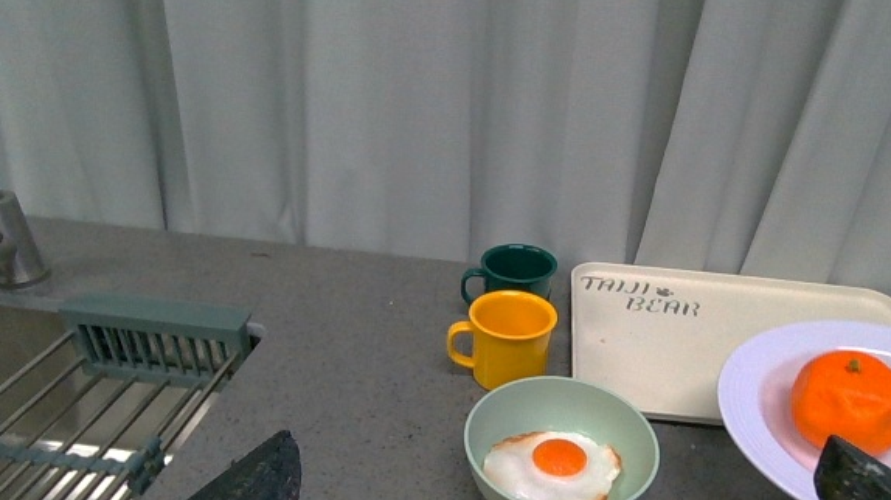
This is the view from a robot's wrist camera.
For the next grasp on the orange located at x=846, y=393, shift left or shift right? Return JSON.
=> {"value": "right"}
gap between jaw tips and the green bowl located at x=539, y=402 in cm? Return JSON.
=> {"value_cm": 38.3}
How far does the arm still need to advance before the fingertips are even with the orange located at x=846, y=393 in cm? Return JSON.
=> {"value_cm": 28.3}
